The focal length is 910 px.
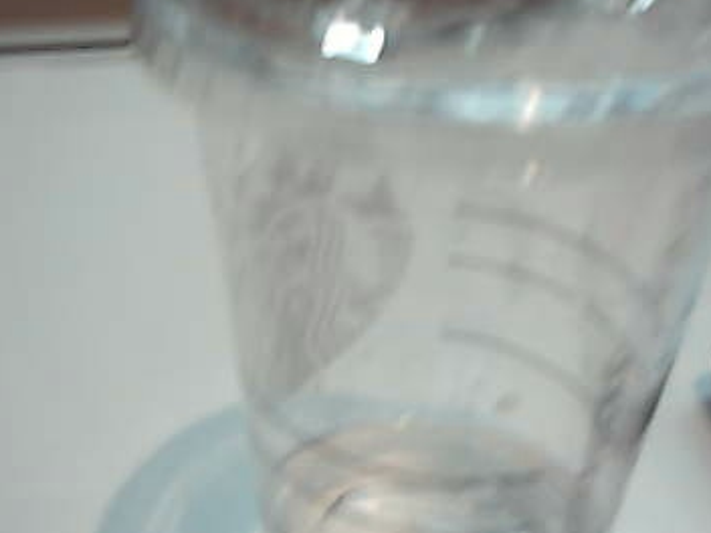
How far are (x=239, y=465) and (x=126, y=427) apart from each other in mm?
37

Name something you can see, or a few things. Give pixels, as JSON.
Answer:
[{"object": "coffee cup", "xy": [477, 263]}]

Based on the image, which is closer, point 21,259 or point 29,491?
point 29,491

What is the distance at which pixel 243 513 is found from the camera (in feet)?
0.786

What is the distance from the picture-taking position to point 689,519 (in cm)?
23.7

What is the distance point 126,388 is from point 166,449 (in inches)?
1.18

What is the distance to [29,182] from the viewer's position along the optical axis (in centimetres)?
38.1

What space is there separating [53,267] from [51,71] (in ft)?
0.615

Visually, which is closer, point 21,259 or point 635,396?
point 635,396

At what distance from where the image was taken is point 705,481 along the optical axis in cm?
24.8

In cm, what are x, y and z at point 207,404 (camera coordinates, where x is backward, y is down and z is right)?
(-27.3, 4.1, -4.4)

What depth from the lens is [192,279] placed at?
325mm

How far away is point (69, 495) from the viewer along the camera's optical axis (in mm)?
243

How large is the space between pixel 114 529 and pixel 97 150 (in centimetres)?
21.6

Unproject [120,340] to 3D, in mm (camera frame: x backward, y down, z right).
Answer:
(-297, 24, -76)

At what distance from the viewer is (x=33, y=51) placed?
502 mm

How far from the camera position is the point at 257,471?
0.246 meters
